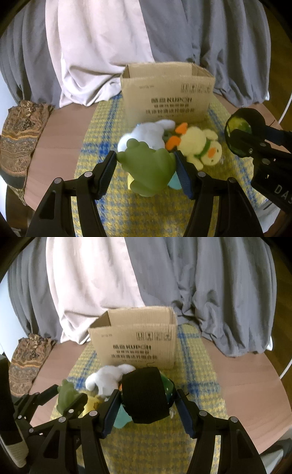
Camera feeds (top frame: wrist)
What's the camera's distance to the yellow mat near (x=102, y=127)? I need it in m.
0.343 meters.

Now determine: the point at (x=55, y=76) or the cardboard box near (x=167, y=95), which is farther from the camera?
The point at (x=55, y=76).

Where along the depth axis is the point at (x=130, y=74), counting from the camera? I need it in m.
0.350 meters.

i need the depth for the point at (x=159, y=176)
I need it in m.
0.088 meters.

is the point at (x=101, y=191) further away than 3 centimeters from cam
Yep.

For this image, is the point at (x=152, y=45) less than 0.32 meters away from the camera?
Nope.

